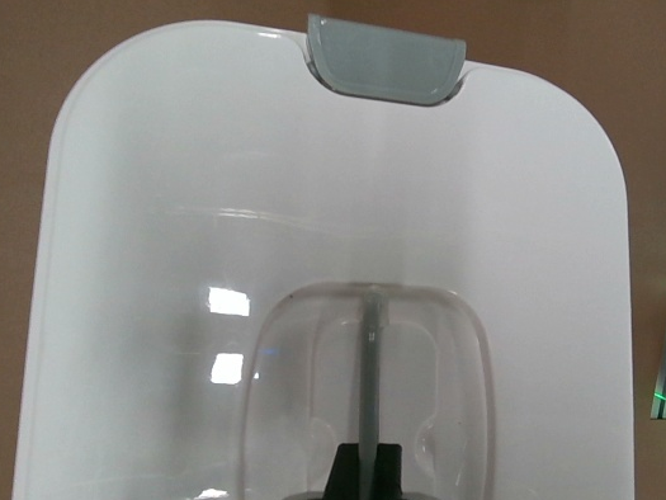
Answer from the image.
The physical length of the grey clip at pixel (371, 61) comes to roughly 55 mm.
